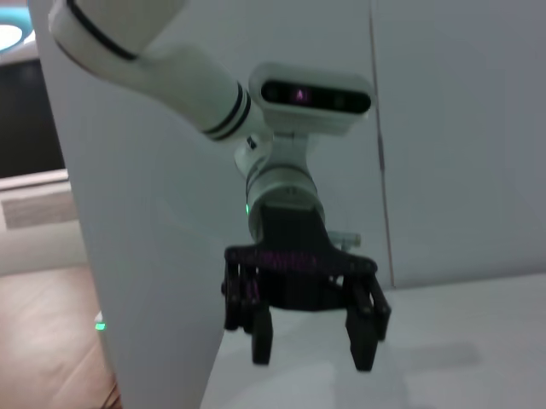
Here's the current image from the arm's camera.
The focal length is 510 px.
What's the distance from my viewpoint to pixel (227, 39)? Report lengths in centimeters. 63.5 cm
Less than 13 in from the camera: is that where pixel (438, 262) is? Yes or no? no
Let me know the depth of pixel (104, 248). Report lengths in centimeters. 68.4 cm
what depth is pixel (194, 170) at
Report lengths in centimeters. 66.2 cm
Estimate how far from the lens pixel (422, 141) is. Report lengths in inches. 26.2 in
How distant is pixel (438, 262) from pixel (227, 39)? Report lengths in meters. 0.399 m
